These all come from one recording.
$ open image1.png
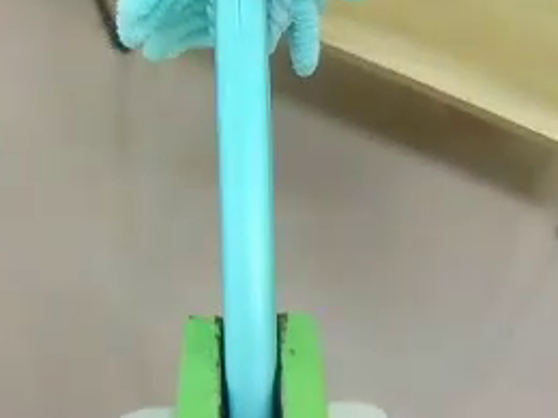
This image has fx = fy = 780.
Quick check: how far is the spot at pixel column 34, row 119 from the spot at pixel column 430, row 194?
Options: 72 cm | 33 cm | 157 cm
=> 33 cm
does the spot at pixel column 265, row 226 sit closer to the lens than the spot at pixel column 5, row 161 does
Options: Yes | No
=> Yes
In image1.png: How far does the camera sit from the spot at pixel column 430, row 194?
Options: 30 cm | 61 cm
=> 61 cm
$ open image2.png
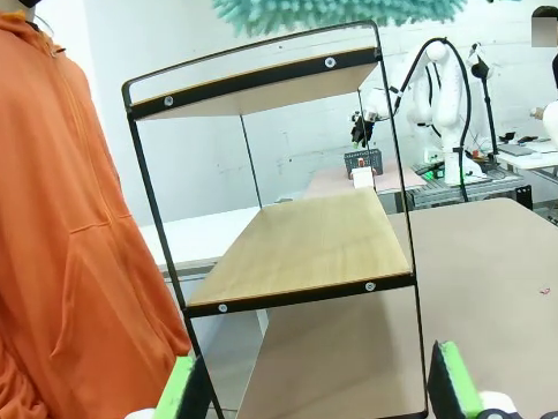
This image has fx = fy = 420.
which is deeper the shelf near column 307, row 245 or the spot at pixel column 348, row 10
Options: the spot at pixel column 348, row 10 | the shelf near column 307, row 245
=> the shelf near column 307, row 245
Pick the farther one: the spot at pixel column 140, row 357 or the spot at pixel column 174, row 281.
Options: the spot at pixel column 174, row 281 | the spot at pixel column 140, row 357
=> the spot at pixel column 140, row 357
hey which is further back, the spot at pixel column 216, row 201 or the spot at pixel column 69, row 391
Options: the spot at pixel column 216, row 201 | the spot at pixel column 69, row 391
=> the spot at pixel column 216, row 201
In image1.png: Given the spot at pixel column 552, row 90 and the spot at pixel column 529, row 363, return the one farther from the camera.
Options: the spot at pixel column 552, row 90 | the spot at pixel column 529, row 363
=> the spot at pixel column 529, row 363
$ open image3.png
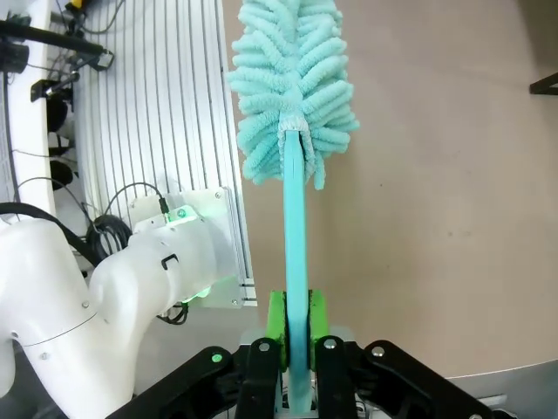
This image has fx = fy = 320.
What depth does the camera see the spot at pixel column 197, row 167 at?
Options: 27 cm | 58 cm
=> 58 cm
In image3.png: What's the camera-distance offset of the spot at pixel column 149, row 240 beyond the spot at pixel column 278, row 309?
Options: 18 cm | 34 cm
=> 34 cm
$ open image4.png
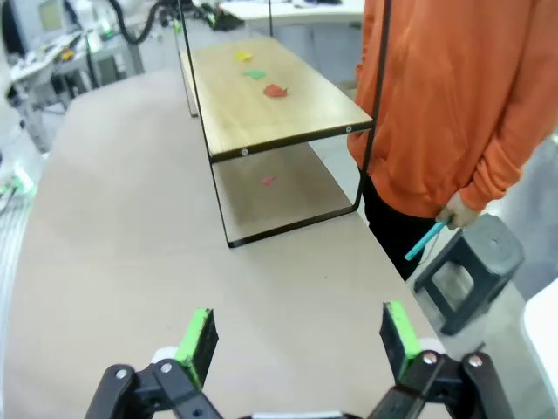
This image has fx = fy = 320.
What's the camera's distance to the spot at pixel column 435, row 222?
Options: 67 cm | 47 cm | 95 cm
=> 67 cm
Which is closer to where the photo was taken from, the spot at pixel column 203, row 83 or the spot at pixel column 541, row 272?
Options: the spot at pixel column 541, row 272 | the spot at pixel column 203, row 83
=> the spot at pixel column 203, row 83
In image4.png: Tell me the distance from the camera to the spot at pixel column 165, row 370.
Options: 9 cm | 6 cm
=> 9 cm
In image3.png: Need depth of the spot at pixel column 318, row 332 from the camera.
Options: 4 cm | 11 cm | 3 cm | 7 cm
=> 11 cm
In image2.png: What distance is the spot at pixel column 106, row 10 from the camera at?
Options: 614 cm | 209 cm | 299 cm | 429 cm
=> 209 cm
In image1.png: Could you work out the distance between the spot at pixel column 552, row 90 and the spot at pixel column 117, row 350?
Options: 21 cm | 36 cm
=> 36 cm
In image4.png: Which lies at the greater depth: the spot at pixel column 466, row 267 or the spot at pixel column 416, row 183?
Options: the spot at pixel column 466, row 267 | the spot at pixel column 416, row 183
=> the spot at pixel column 466, row 267
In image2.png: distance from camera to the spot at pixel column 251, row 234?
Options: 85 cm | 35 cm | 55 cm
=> 55 cm
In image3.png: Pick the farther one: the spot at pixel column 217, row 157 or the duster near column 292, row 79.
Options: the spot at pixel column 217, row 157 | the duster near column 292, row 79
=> the spot at pixel column 217, row 157
